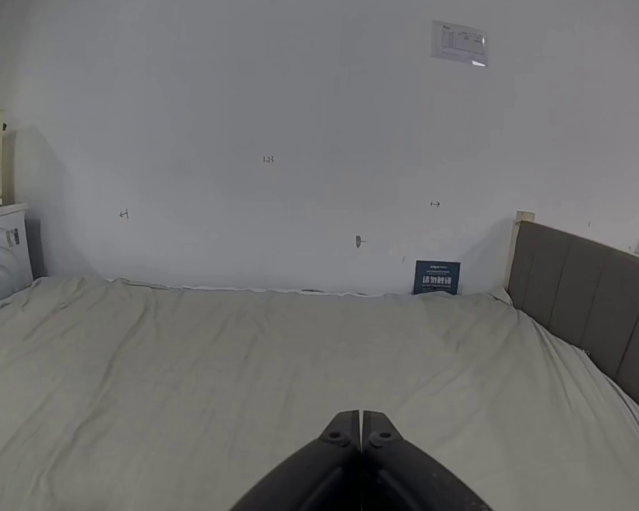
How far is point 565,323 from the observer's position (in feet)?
2.136

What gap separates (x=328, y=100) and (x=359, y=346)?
82.1 centimetres

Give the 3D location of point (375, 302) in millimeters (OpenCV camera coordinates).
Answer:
(179, 154, 1018)

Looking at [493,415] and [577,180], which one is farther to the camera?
[577,180]

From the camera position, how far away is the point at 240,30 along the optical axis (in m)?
0.994

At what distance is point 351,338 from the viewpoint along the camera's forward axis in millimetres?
779

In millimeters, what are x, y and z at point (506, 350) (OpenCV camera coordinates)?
(448, 228, 659)

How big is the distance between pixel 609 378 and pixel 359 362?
1.842 ft

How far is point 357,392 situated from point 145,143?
3.845ft

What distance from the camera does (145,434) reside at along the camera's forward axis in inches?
16.91

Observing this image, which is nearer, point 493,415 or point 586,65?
point 493,415

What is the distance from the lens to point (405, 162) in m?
1.073

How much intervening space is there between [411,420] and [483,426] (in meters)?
0.128

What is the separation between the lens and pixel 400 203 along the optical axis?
1107 mm

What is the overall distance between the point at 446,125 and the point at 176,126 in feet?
3.251

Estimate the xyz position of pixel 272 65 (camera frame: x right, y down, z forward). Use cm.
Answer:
(-18.5, -67.7, 102.2)

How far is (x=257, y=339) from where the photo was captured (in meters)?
0.765

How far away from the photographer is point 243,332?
798 mm

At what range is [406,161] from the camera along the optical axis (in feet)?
3.515

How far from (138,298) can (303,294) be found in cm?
57.1

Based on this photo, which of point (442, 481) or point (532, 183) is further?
point (532, 183)

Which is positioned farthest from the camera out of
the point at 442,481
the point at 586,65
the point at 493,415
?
the point at 586,65

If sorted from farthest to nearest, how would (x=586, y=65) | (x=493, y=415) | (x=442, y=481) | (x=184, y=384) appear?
(x=586, y=65)
(x=184, y=384)
(x=493, y=415)
(x=442, y=481)
